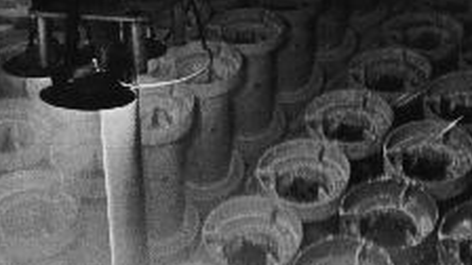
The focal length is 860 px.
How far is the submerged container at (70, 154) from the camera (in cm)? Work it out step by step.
Opposite edges: (70, 111), (81, 200)
Physical size ≈ 36.6 cm
Size in the image = √((81 - 70)² + (200 - 111)²) = 90 px
Depth = focal length · physical size / size in the image = 860 · 36.6 / 90 = 349.7 cm
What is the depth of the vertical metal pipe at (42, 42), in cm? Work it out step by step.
Opposite edges: (43, 16), (43, 68)
Physical size ≈ 12.9 cm
Size in the image = 68 - 16 = 52 px
Depth = focal length · physical size / size in the image = 860 · 12.9 / 52 = 213.3 cm
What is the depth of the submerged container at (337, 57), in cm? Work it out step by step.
Opposite edges: (318, 66), (358, 37)
Physical size ≈ 28.6 cm
Size in the image = √((358 - 318)² + (66 - 37)²) = 49 px
Depth = focal length · physical size / size in the image = 860 · 28.6 / 49 = 502.0 cm
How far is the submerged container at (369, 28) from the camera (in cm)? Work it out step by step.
Opposite edges: (384, 2), (356, 49)
Physical size ≈ 32.4 cm
Size in the image = √((384 - 356)² + (49 - 2)²) = 55 px
Depth = focal length · physical size / size in the image = 860 · 32.4 / 55 = 506.6 cm
